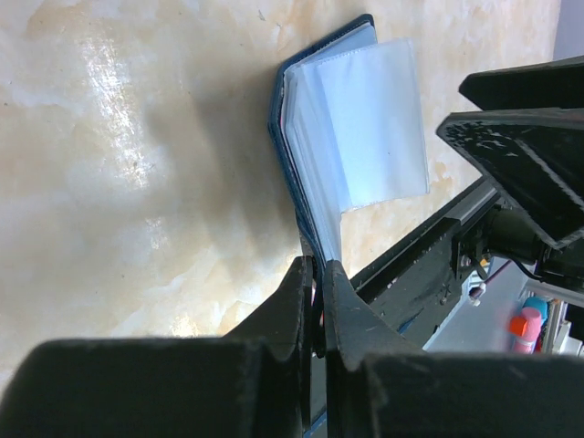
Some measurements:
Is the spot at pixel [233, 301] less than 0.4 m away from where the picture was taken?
Yep
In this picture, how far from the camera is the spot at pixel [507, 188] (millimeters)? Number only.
186
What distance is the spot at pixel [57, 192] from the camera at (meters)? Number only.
0.141
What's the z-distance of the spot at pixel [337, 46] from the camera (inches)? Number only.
8.5
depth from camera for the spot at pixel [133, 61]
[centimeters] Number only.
14.9
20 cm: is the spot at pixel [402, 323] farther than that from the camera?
Yep
